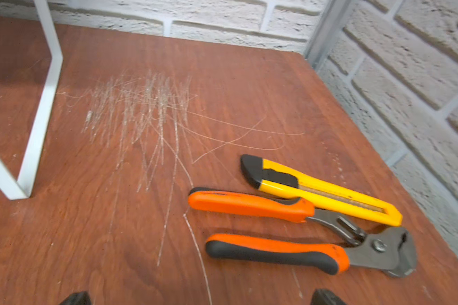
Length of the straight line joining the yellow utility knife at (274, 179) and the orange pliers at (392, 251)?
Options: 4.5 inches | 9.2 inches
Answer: 4.5 inches
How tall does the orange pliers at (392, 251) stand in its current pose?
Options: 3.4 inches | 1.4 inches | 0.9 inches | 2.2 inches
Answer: 0.9 inches
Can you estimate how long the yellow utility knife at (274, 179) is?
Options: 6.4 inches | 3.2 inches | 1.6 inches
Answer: 6.4 inches
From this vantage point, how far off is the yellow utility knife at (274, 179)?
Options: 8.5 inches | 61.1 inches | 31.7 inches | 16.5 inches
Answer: 8.5 inches
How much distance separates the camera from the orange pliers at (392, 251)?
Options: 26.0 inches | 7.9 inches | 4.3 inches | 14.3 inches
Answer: 7.9 inches
